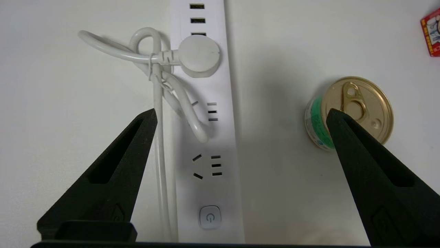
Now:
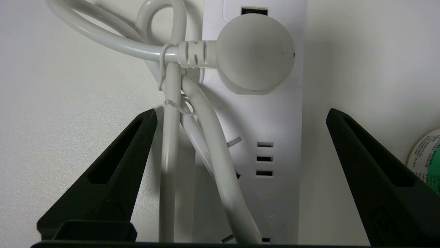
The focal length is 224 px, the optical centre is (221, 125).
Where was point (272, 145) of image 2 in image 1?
[216, 104]
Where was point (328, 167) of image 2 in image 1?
[259, 124]
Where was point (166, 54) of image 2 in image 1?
[152, 58]
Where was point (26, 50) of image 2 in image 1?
[55, 69]
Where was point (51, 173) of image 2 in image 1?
[77, 145]
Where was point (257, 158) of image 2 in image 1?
[209, 112]
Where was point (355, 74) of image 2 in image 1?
[269, 67]
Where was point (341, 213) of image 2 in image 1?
[271, 152]
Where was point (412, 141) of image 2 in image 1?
[308, 104]
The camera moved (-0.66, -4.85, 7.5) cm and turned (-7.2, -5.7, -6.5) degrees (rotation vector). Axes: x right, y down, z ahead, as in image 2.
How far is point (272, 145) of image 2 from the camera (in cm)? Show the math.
Match in image 1: (216, 104)
Lens distortion: small
Corrected for the turn = (216, 104) rotated by (7.2, 5.7, 6.5) degrees = (243, 76)
Shift in y = 76 - 145 = -69 px
Pixels from centre = 76 - 125 = -49 px
Depth = (focal length * move down - pixels from centre * move ahead) / shift = (224 * (-4.85) - (-49) * 7.5) / (-69) = (-1086.4 - (-367.5)) / (-69) = -718.9 / (-69) = 10.4 cm
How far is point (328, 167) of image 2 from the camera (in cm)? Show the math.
Match in image 1: (259, 124)
Lens distortion: small
Corrected for the turn = (259, 124) rotated by (7.2, 5.7, 6.5) degrees = (284, 101)
Shift in y = 101 - 167 = -66 px
Pixels from centre = 101 - 125 = -24 px
Depth = (focal length * move down - pixels from centre * move ahead) / shift = (224 * (-4.85) - (-24) * 7.5) / (-66) = (-1086.4 - (-180)) / (-66) = -906.4 / (-66) = 13.7 cm
